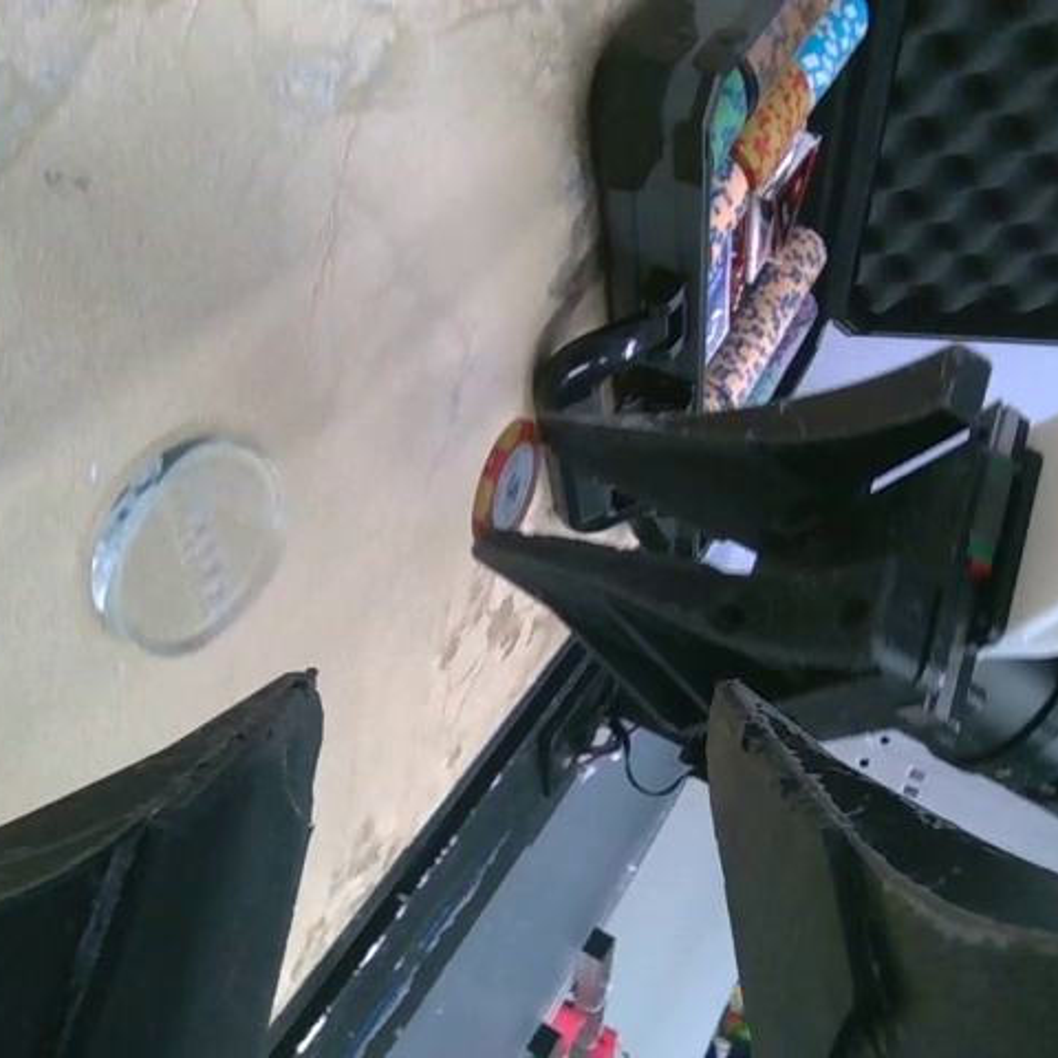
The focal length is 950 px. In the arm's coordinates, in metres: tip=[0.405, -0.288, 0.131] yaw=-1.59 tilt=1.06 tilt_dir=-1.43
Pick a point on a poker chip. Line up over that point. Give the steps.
Poker chip: at (508, 479)
Where the gripper would land: (18, 468)
Gap right in the picture ≈ 0.100 m
Gap up in the picture ≈ -0.048 m
Picture right, in the arm's axes = (cos(yaw), sin(yaw)) = (cos(-1.59), sin(-1.59)) = (-0.019, -1.000)
Picture up, in the arm's axes = (-sin(yaw), cos(yaw)) = (1.000, -0.019)
Move = gap right * picture right + gap up * picture up = 0.100 * (-0.019, -1.000) + (-0.048) * (1.000, -0.019) = (-0.050, -0.099) m
Target = tip + move = (0.405, -0.288) + (-0.050, -0.099) = (0.355, -0.387) m
Length of the move = sqrt((-0.050)^2 + (-0.099)^2) = 0.111 m
Already lined up (within 0.02 m)? 0.111 >= 0.02, so no
